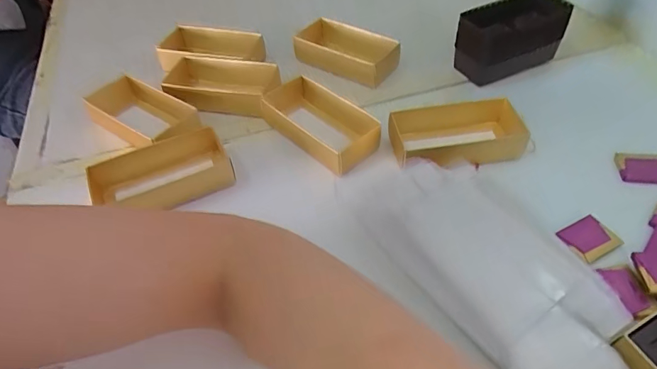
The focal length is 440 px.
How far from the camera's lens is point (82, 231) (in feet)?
0.701

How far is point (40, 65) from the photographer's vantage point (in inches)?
21.96

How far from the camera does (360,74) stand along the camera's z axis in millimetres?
521

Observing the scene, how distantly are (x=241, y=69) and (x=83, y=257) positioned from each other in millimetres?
321

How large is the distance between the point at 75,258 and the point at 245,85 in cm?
31.4

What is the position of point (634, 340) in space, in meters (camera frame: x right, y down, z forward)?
(0.182, 0.093, 0.262)

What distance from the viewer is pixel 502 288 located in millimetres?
286

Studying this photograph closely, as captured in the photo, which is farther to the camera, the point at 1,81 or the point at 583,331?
the point at 1,81

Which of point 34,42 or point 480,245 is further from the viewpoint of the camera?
point 34,42

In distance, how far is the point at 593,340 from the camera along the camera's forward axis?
0.868 feet

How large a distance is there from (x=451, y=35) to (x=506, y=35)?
55mm

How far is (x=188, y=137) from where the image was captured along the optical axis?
402 millimetres

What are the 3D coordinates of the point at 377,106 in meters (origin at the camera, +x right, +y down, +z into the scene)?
(0.053, -0.083, 0.472)

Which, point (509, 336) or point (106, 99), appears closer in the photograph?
point (509, 336)

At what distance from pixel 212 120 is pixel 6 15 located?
2.130ft

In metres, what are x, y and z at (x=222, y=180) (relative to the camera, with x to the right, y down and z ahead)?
(-0.095, -0.003, 0.393)

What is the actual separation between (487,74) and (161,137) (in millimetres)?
340

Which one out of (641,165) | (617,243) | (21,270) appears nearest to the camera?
(21,270)

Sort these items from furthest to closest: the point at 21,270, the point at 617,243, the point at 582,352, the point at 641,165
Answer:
1. the point at 641,165
2. the point at 617,243
3. the point at 582,352
4. the point at 21,270

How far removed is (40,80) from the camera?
0.544 metres

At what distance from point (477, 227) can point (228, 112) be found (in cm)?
28.0

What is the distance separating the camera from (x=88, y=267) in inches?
8.29

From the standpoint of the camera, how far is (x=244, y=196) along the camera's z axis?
39.3cm
